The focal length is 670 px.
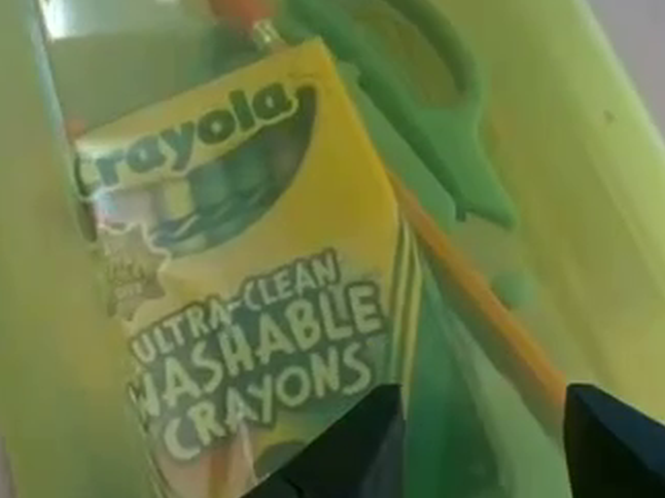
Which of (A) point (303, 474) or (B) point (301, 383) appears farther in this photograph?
(B) point (301, 383)

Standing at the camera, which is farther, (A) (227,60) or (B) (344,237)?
(A) (227,60)

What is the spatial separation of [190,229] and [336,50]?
0.070 m

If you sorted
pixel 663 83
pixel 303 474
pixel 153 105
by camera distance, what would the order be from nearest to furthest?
pixel 303 474 → pixel 153 105 → pixel 663 83

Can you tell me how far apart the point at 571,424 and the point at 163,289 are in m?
0.102

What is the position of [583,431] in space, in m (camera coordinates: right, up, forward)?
(0.035, -0.025, 0.087)

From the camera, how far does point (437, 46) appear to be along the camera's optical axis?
0.665 feet

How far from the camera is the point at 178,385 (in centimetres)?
15.5

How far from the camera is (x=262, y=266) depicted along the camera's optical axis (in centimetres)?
16.3

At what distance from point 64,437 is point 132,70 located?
0.099 m

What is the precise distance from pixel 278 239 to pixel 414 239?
0.035 metres

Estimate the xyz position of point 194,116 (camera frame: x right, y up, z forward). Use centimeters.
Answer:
(-3.4, 3.3, 18.0)

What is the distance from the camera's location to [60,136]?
0.605 feet

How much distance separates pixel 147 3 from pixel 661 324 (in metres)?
0.172

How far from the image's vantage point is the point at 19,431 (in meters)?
0.160

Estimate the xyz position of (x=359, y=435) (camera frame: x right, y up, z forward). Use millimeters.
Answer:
(3, -23, 83)

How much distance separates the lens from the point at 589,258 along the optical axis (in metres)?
0.181

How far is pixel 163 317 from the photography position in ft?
0.527

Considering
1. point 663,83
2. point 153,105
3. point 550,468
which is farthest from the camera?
point 663,83

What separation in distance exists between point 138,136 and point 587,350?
128mm

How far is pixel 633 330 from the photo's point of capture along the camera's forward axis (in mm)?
173

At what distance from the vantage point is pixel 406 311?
16.1 centimetres

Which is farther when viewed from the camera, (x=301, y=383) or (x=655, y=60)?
(x=655, y=60)
